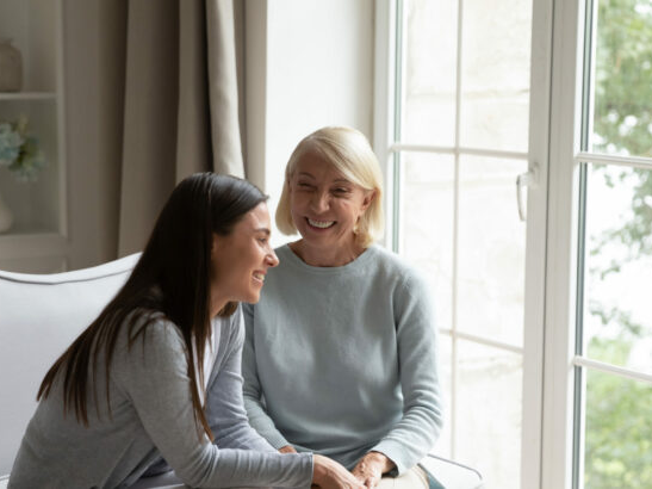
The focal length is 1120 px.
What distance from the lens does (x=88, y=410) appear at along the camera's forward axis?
1.82 metres

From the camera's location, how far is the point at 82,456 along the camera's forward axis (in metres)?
1.86

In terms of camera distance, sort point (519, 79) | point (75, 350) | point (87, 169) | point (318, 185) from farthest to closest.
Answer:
1. point (87, 169)
2. point (519, 79)
3. point (318, 185)
4. point (75, 350)

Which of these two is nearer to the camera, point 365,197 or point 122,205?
point 365,197

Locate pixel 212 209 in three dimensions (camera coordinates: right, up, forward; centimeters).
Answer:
(-19, 6, 186)

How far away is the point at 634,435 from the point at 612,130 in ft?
2.39

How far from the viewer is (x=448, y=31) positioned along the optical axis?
10.2 ft

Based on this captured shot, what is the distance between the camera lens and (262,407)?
94.0 inches

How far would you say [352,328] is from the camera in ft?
7.73

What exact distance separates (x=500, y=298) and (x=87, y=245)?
1.39 metres

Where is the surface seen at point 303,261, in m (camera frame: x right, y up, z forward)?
(-0.05, -0.04, 2.42)

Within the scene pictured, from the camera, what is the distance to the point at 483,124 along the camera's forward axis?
302cm

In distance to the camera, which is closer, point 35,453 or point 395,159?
point 35,453

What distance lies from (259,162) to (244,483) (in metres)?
1.46

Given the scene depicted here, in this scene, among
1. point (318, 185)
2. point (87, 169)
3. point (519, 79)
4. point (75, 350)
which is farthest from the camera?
point (87, 169)

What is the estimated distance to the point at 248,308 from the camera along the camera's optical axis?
2385mm

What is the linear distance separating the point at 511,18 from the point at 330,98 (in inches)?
24.2

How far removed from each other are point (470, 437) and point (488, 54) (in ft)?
3.48

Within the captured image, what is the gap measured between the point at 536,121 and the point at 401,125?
58cm

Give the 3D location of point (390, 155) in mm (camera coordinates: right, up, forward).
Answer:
(189, 262, 3322)

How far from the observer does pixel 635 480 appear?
2.75 m

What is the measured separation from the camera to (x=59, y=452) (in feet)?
6.10

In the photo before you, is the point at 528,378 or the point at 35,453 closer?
the point at 35,453
